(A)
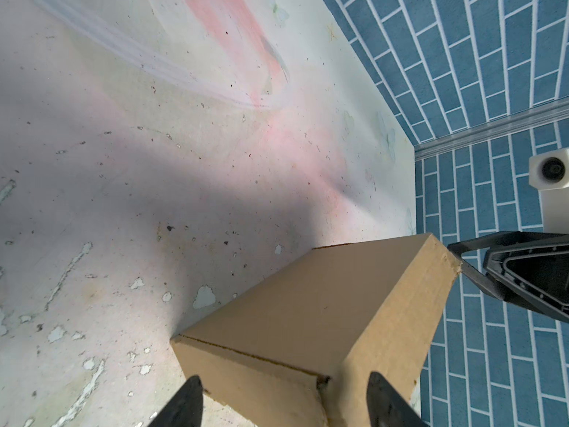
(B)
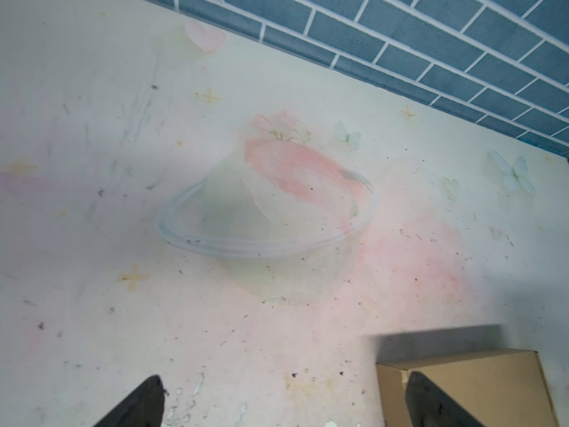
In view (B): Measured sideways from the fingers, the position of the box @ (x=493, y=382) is 23cm right.
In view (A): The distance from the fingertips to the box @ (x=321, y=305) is 7cm.
